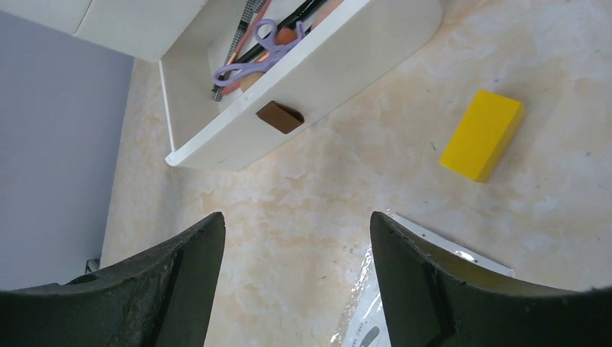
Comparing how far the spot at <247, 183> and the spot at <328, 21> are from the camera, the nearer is the spot at <328, 21>.
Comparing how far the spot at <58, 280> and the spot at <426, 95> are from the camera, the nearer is the spot at <426, 95>.
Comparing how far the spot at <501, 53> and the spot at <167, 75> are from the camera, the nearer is the spot at <501, 53>.
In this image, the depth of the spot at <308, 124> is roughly 0.29 m.
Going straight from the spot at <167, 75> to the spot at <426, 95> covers 0.27 m.
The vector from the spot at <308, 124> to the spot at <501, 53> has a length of 0.16 m.
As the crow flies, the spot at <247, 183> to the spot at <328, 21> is 0.20 m.
